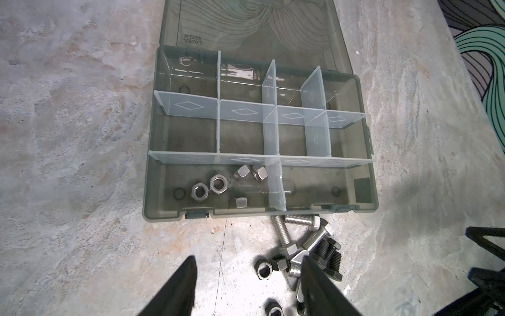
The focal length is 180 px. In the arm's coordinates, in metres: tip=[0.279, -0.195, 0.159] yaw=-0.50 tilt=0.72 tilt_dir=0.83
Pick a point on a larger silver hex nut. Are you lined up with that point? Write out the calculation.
Larger silver hex nut: pixel (258, 170)
Spot straight below the gripper: (223, 229)
Offset right in the image ≈ 0.043 m
Offset up in the image ≈ 0.071 m
Image right, in the arm's axes = (cos(yaw), sin(yaw)) = (cos(-0.50), sin(-0.50)) = (0.878, -0.479)
Image up, in the arm's axes = (-sin(yaw), cos(yaw)) = (0.479, 0.878)
Move = offset right × image right + offset up × image up = 0.043 × (0.878, -0.479) + 0.071 × (0.479, 0.878) = (0.072, 0.042) m
Target = tip + move = (0.279, -0.195) + (0.072, 0.042) = (0.351, -0.153) m
Distance to move = √(0.072² + 0.042²) = 0.083 m
Lined up (within 0.02 m)? 0.083 ≥ 0.02, so no
